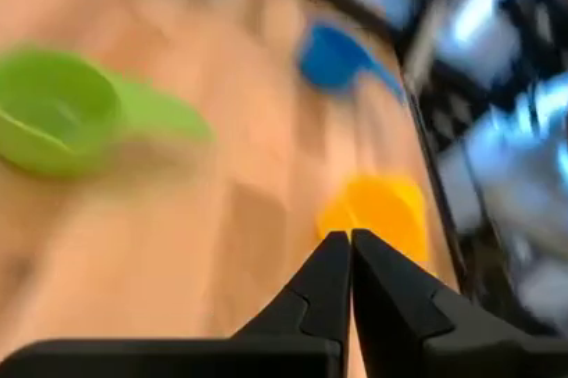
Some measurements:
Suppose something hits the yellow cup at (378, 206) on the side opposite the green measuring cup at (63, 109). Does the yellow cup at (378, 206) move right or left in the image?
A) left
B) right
A
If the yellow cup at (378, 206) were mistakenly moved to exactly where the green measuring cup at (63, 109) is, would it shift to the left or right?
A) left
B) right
A
